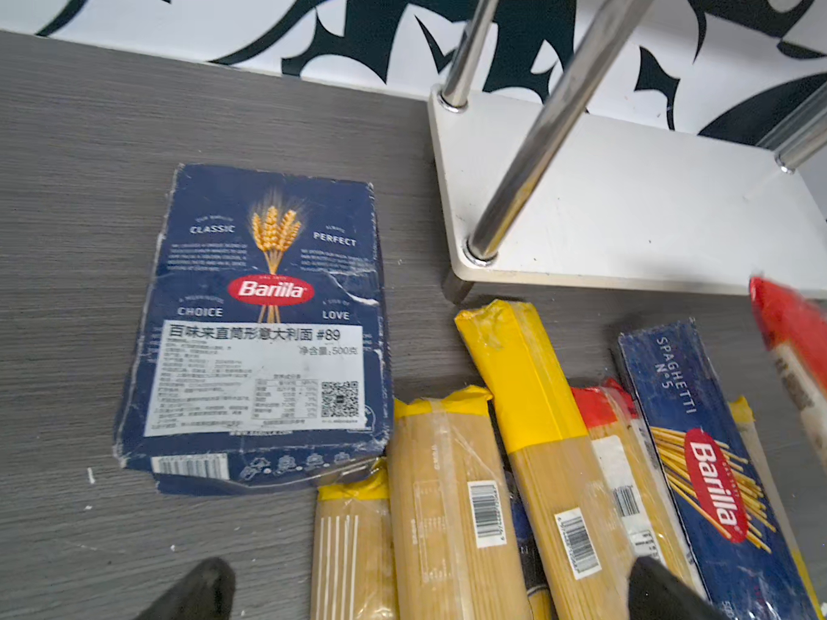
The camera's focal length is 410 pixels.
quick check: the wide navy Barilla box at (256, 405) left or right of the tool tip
Left, judging by the image.
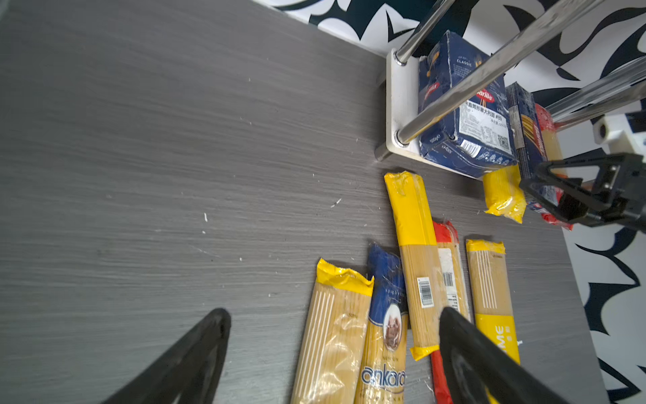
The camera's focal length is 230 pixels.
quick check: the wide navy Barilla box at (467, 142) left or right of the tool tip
Right, judging by the image.
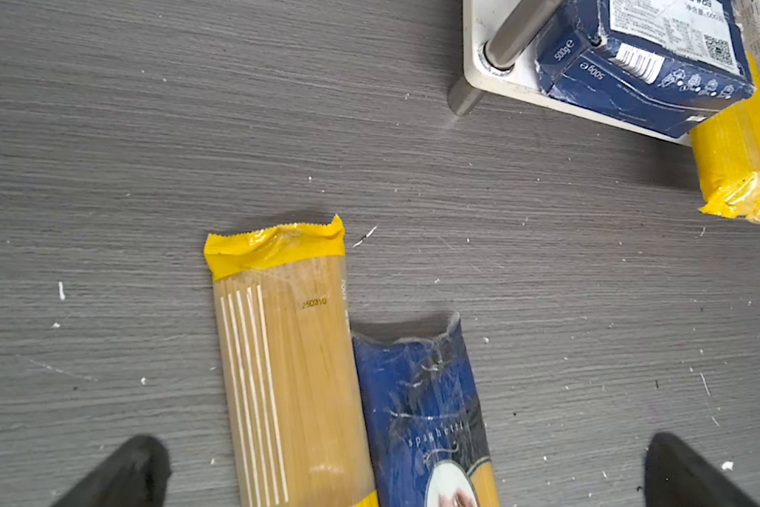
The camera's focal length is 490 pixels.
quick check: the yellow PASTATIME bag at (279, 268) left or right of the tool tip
Left, judging by the image.
